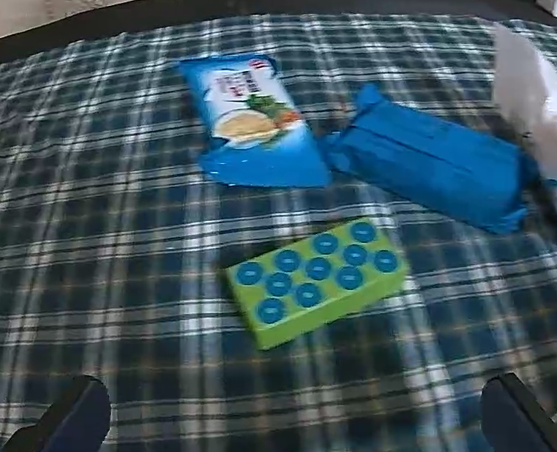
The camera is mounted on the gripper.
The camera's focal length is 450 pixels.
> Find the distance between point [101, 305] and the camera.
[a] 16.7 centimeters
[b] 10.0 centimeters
a
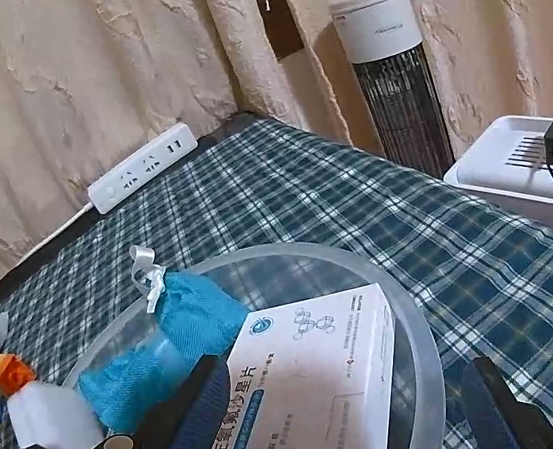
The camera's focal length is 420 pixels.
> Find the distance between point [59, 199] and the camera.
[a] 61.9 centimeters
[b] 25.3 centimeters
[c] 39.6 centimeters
a
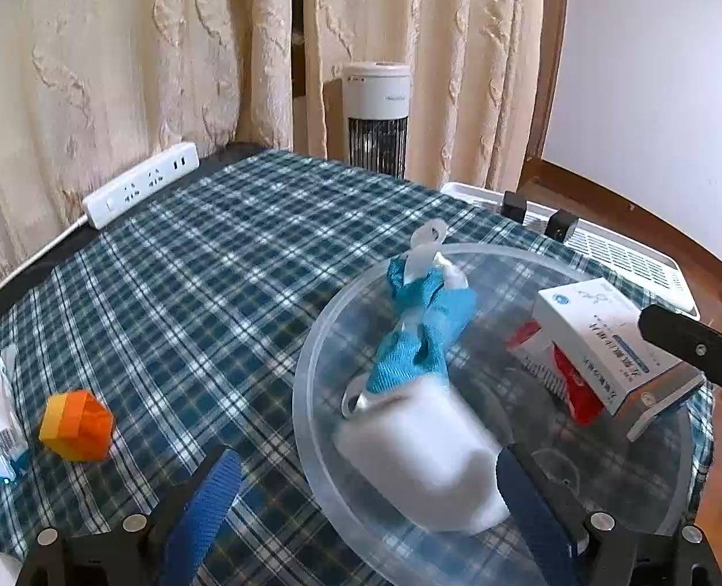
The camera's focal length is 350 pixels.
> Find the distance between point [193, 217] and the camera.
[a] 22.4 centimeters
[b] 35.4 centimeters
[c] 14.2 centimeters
b
